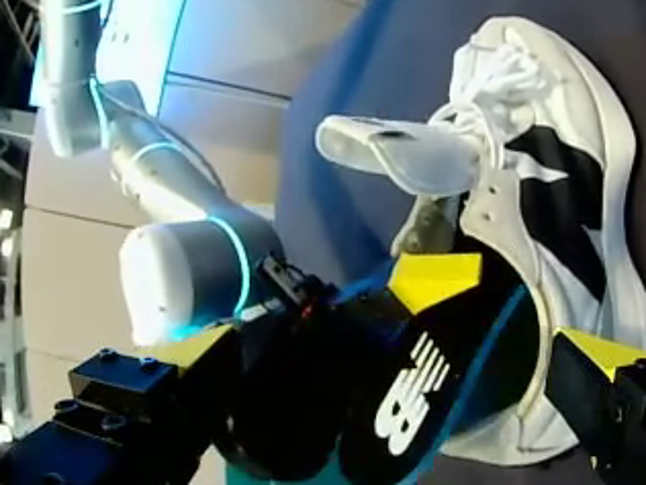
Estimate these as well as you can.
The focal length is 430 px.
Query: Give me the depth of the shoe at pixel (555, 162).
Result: That's 0.195 meters.
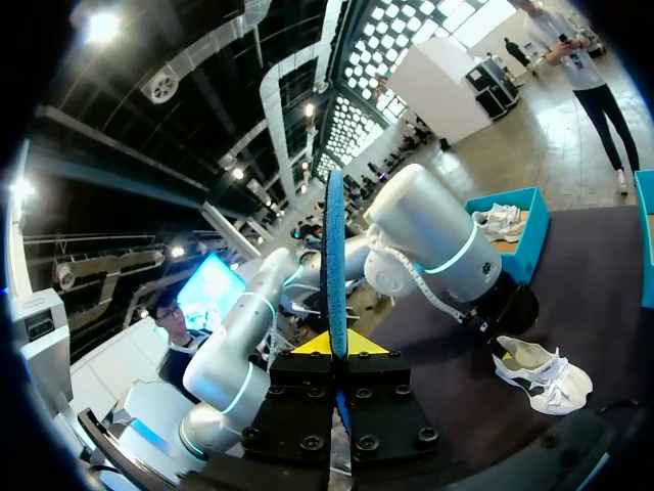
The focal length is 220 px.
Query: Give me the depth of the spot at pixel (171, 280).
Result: That's 5.558 meters.
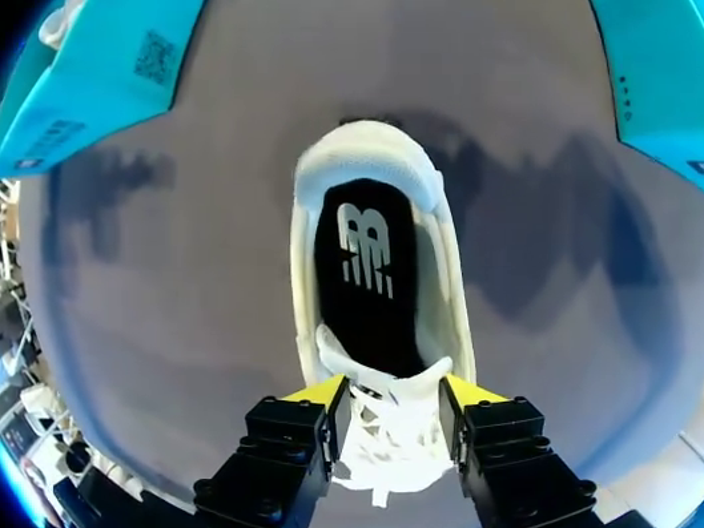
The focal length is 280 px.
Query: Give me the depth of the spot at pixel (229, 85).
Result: That's 0.177 meters.
